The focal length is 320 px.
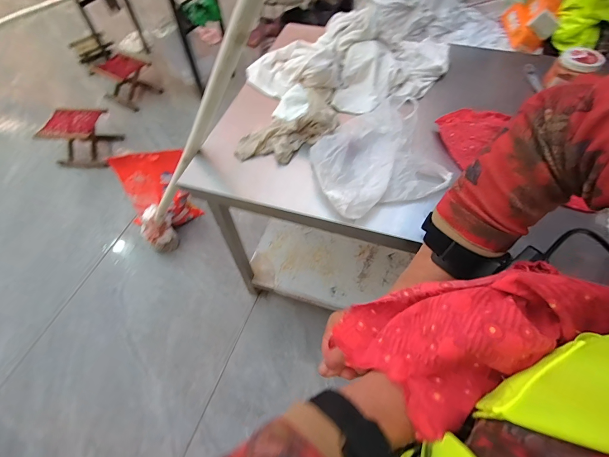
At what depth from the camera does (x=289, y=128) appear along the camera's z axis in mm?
810

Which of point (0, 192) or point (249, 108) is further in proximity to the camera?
point (0, 192)

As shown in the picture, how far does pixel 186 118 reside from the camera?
235.2 centimetres

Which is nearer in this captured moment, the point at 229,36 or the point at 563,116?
the point at 563,116

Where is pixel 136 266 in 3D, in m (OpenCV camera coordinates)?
(-0.794, 0.181, 1.520)

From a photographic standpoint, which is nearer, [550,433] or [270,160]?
[550,433]

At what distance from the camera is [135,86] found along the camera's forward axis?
2.278 metres

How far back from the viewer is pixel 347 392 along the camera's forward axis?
0.805ft

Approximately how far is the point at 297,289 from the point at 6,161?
192.9 cm

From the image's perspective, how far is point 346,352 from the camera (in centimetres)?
31.4

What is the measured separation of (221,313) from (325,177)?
3.116ft

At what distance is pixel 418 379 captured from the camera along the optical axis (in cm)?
23.9

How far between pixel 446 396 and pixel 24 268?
1.972 m

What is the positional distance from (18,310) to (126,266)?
1.620ft

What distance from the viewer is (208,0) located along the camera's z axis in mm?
1968

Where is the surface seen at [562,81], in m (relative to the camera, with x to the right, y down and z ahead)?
(0.716, -0.409, 0.893)

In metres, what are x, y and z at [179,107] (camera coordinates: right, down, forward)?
(-0.926, -0.899, 2.382)

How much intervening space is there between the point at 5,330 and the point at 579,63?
230.6 centimetres

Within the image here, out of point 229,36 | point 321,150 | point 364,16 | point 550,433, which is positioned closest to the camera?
point 550,433

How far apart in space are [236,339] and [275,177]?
0.859 m

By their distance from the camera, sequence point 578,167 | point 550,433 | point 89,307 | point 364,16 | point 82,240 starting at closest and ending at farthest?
point 550,433 → point 578,167 → point 364,16 → point 89,307 → point 82,240

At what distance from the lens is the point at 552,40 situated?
160.3 cm

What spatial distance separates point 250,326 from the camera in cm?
139.0
